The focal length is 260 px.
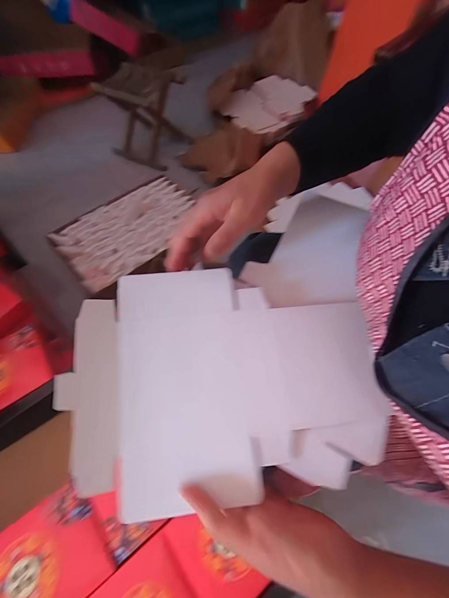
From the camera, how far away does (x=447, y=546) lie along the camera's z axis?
0.521 meters

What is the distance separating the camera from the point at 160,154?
119.2 cm

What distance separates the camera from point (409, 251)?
182mm

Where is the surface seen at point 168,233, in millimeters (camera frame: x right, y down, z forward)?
(-180, -212, 848)

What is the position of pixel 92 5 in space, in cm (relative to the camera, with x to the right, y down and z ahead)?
(-62.9, -139.7, 125.1)

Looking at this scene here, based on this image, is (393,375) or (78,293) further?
(78,293)

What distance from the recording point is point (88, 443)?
0.784 ft

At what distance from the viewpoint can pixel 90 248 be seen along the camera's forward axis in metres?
0.815

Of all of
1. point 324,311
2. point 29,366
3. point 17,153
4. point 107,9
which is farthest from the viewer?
point 107,9

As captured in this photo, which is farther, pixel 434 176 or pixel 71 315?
pixel 71 315

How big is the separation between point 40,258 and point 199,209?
0.915m

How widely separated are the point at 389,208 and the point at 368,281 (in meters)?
0.058

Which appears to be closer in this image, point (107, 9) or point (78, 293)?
point (78, 293)

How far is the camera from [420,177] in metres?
0.177

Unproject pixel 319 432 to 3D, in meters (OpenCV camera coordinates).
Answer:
(0.095, 0.133, 0.262)

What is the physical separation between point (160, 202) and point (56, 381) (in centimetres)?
78.4

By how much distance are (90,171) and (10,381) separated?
2.934 feet

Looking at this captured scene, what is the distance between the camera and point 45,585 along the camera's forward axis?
332 mm

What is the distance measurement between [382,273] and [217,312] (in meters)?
0.161

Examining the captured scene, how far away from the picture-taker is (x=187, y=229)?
10.95 inches

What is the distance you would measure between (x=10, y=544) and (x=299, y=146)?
2.080 feet

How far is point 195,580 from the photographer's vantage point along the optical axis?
1.091 feet

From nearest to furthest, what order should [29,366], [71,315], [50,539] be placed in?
[50,539] → [29,366] → [71,315]
